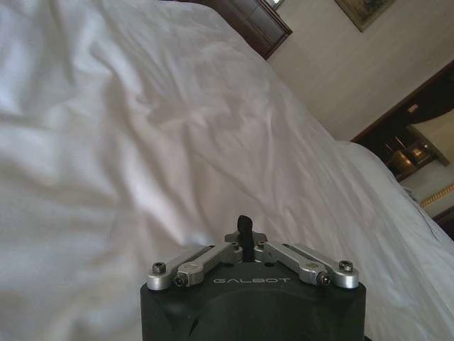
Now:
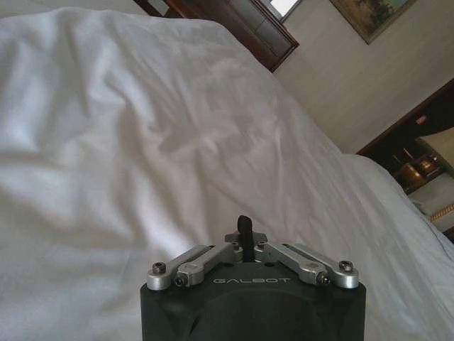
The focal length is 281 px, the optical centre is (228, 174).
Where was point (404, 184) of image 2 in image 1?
[396, 171]
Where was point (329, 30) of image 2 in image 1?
[323, 17]
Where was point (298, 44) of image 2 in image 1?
[291, 31]
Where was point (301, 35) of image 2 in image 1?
[294, 23]
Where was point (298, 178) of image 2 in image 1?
[288, 158]
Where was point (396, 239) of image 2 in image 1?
[385, 220]
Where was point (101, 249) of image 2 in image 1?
[86, 206]
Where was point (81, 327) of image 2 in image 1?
[66, 275]
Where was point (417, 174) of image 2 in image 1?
[408, 161]
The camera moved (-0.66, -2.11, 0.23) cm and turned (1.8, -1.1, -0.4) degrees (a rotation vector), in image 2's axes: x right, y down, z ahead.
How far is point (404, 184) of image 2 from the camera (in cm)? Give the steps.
In image 1: (396, 171)
Lens distortion: small
Without the rotation = (396, 171) rotated by (-1.8, 1.1, 0.4) degrees = (403, 181)
Disparity in y = 181 - 184 = -3 px, too small to triangulate
Depth ~ 238.6 cm
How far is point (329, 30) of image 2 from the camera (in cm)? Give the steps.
In image 1: (323, 17)
Lens distortion: small
Without the rotation = (323, 17) rotated by (-1.8, 1.1, 0.4) degrees = (328, 28)
Disparity in y = 28 - 30 = -2 px, too small to triangulate
Depth ~ 304.4 cm
